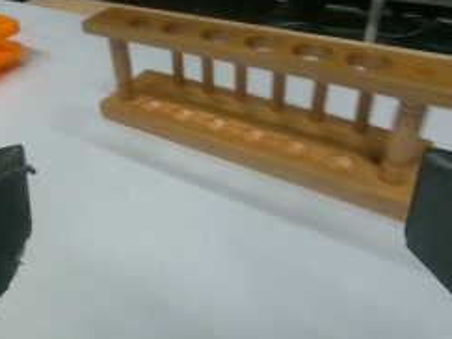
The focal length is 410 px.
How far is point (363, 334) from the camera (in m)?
0.184
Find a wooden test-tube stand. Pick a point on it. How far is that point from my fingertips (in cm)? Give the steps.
Where the fingertips would meet: pixel (207, 164), depth: about 11.2 cm
Wooden test-tube stand: pixel (345, 157), depth: about 26.0 cm
Forward = object depth - fingertip depth = 26.0 - 11.2 = 14.8 cm
Right of the fingertips: about 10.0 cm
Down from the fingertips: about 0.4 cm
Total distance = sqrt(forward^2 + right^2 + down^2) = sqrt(14.8^2 + 10.0^2 + 0.4^2) = 17.9 cm
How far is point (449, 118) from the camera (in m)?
0.307
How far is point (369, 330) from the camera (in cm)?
18.5
